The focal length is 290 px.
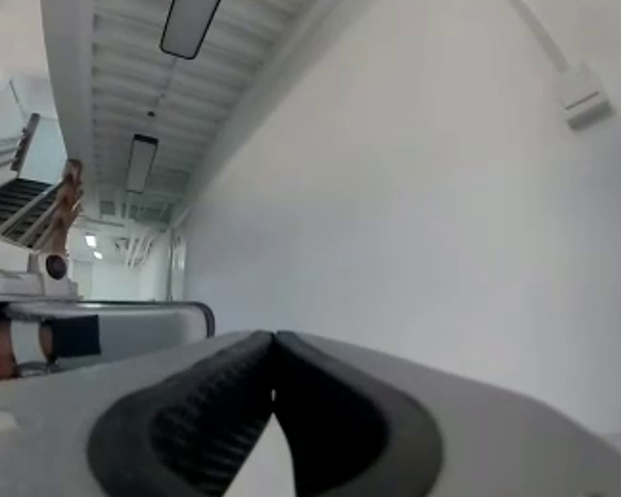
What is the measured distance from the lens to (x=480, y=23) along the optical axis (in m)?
0.561

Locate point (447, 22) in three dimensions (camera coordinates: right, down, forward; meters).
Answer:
(0.417, -0.621, 0.638)

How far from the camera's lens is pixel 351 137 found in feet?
3.211

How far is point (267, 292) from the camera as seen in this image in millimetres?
1408

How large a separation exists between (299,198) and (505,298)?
86.9 cm

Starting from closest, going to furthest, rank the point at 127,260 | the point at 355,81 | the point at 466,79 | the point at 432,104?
1. the point at 466,79
2. the point at 432,104
3. the point at 355,81
4. the point at 127,260

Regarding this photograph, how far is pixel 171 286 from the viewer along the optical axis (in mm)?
3479

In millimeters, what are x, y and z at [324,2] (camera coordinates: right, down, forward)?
(106, -1238, 1153)

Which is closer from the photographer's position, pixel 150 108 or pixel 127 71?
pixel 127 71

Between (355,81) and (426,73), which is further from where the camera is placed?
(355,81)

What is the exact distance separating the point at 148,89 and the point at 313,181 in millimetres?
1759

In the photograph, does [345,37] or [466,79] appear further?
[345,37]

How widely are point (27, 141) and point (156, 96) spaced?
4066 mm

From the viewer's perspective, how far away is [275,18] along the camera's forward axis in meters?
1.394

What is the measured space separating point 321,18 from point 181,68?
1.141 m

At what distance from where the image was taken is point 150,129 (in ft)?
7.794

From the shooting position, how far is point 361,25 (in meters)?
0.934

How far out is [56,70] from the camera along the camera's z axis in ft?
4.103

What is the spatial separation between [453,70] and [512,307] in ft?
1.956

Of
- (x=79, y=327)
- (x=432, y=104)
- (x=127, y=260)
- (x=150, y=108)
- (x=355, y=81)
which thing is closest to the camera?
(x=79, y=327)

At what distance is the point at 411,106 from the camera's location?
76.6cm

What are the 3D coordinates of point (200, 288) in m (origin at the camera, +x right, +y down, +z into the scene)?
(-0.927, 0.365, 2.385)

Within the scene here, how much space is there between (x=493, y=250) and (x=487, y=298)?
0.102 m
